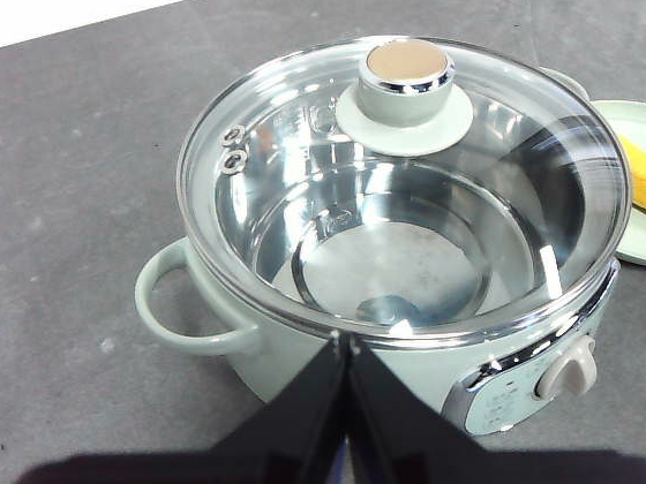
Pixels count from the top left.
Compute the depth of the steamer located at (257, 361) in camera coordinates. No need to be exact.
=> Roughly 27 centimeters.
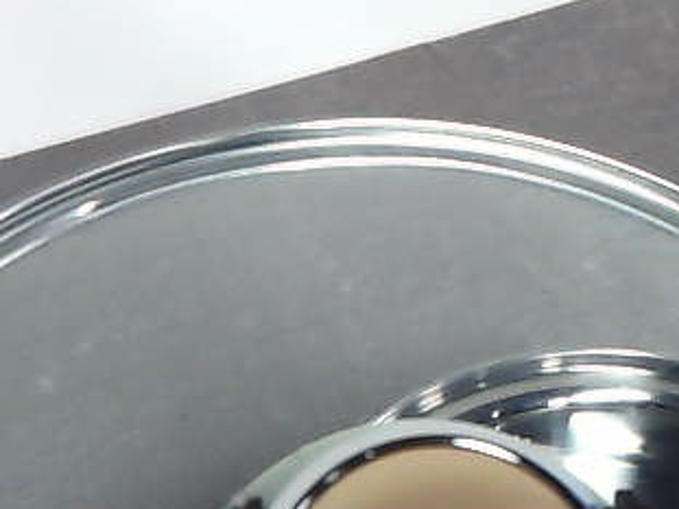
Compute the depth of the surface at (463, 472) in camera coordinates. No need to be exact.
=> Roughly 11 centimeters.
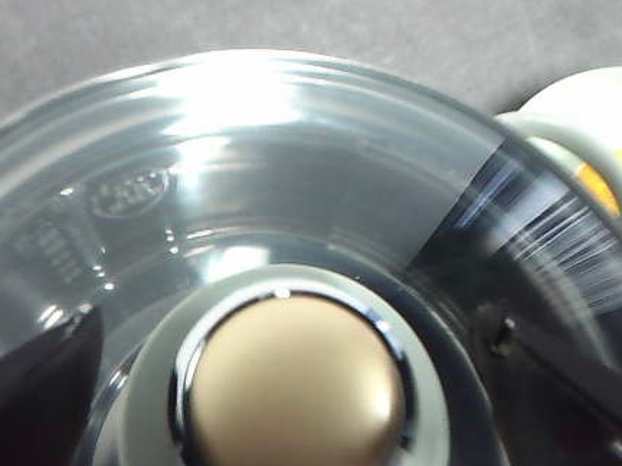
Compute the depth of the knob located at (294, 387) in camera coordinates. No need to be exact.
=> Roughly 12 centimeters.
